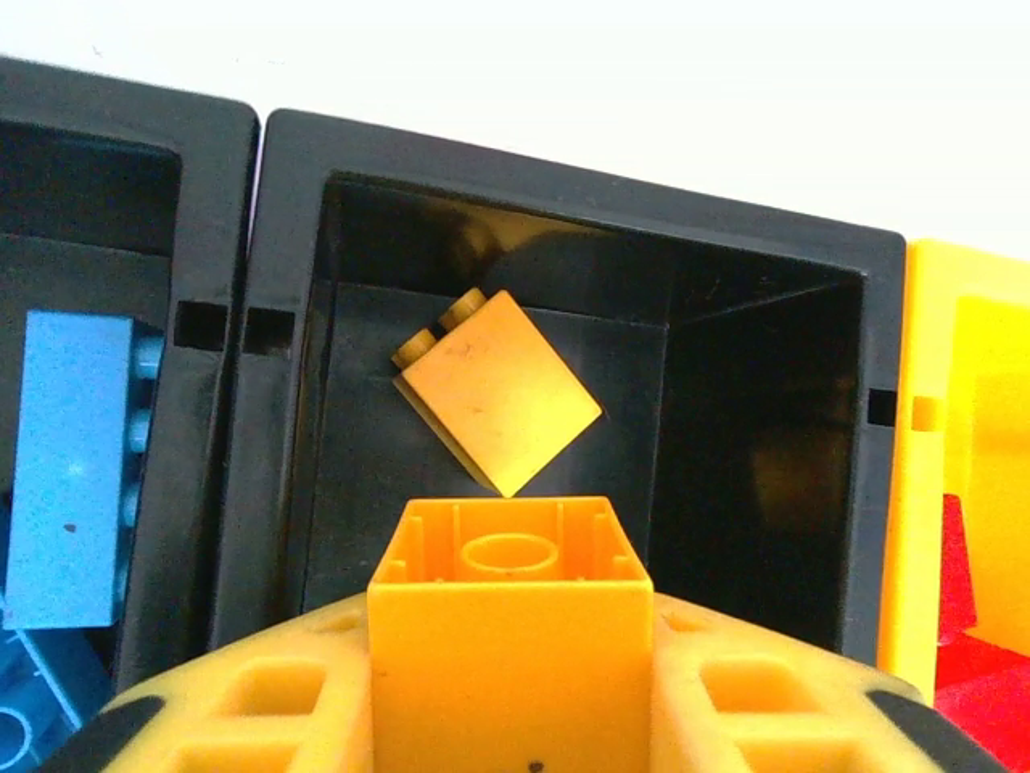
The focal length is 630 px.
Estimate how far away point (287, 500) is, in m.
0.095
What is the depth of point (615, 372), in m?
0.189
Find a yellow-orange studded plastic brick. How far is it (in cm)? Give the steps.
Position in the image: (512, 636)
Edges: (369, 634), (652, 634)
Apparent size = 652 - 369 = 283 px
True size ≈ 3.1 cm
Depth = focal length · true size / apparent size = 630 · 3.1 / 283 = 6.9 cm
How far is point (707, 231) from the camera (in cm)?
11.4
